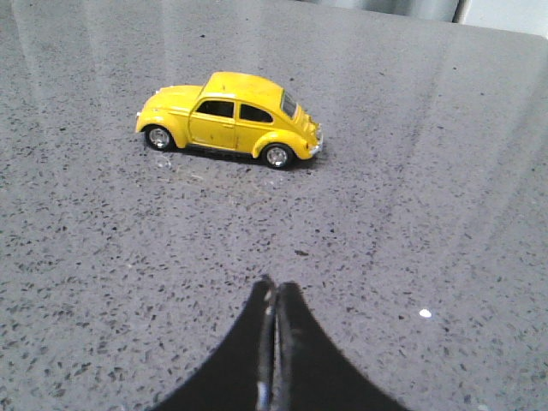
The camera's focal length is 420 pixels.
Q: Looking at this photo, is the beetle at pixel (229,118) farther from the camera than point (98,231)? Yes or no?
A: yes
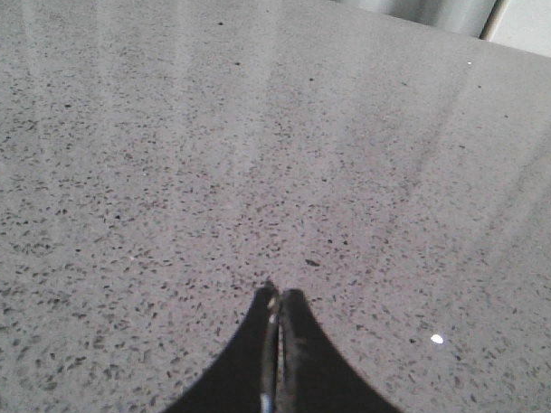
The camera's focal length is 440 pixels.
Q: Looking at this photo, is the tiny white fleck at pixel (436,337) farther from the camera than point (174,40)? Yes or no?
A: no
